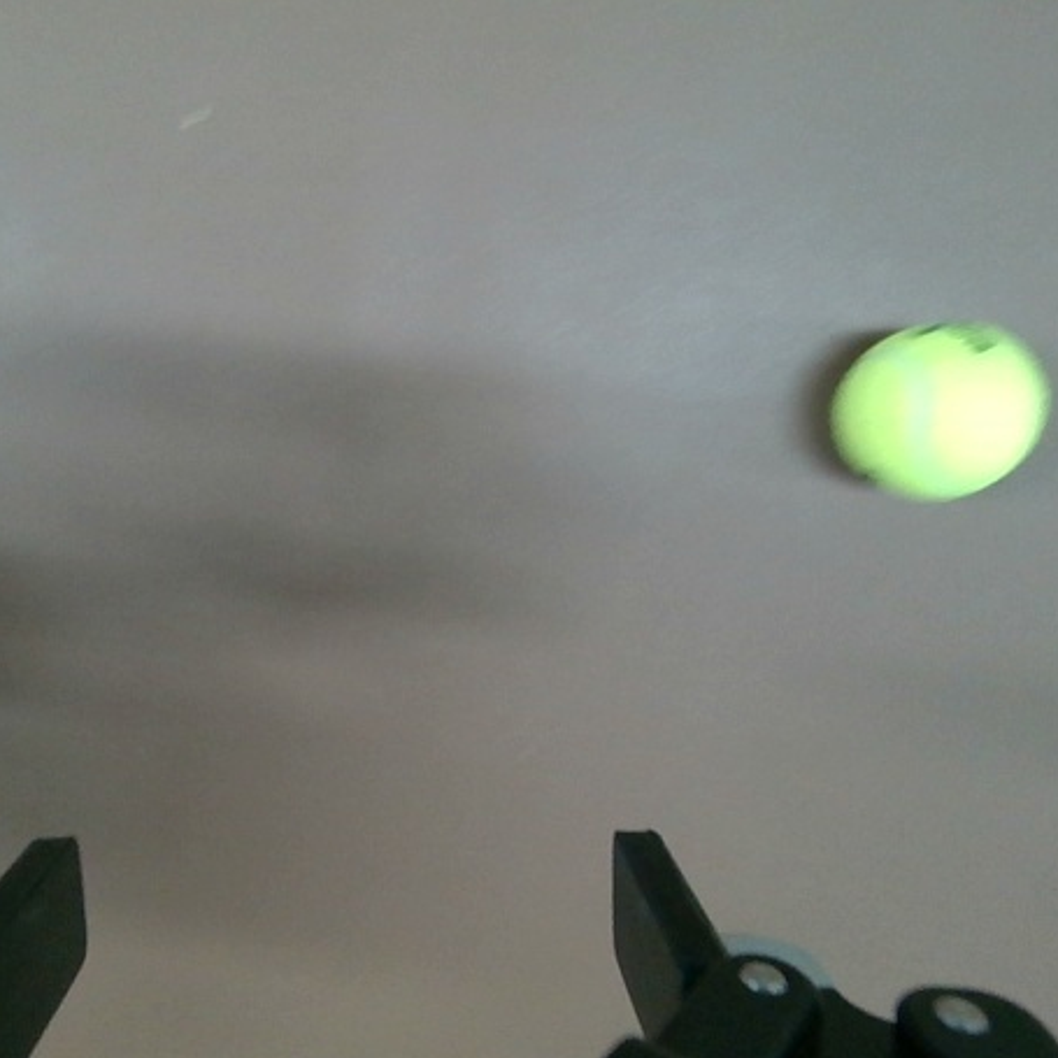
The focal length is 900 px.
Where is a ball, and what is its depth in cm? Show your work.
Position in the image: (940, 412)
Opposite edges: (939, 324), (939, 501)
Size in the image = 501 - 324 = 177 px
Actual size ≈ 6.6 cm
Depth = focal length * actual size / size in the image = 900 * 6.6 / 177 = 33.6 cm
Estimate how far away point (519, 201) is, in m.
0.38
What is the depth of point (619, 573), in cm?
40.3
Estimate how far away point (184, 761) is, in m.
0.45
